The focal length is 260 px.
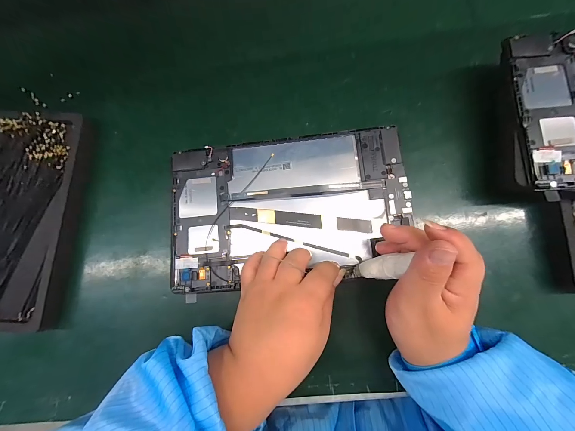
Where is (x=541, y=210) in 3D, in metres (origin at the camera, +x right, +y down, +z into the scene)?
(0.256, -0.005, 0.257)

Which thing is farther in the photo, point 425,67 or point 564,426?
point 425,67

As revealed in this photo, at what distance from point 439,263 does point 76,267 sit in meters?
0.36

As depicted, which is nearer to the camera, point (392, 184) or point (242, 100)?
point (392, 184)

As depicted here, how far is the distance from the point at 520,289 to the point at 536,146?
0.459 feet

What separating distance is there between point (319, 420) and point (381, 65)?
37.9 cm

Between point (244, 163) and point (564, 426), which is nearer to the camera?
point (564, 426)

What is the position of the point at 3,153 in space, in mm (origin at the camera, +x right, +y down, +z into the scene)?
(-332, -72, 299)

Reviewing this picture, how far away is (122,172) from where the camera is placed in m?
0.31

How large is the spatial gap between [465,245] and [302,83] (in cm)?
25.5

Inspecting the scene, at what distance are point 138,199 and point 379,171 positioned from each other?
276 millimetres

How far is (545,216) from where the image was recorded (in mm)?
255

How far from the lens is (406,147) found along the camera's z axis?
0.28 metres

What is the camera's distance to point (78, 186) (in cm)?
29.5

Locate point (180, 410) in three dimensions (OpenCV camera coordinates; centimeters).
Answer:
(-6.9, 12.5, 16.3)

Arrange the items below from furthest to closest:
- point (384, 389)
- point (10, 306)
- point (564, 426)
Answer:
point (10, 306)
point (384, 389)
point (564, 426)

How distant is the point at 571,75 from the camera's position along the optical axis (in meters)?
0.24

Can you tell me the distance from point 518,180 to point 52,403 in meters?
0.51

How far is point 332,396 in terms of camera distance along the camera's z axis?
0.838ft

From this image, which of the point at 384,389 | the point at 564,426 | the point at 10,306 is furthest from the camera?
the point at 10,306

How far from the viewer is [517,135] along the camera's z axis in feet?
0.77

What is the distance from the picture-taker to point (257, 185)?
26.4cm

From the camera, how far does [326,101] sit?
0.992 feet
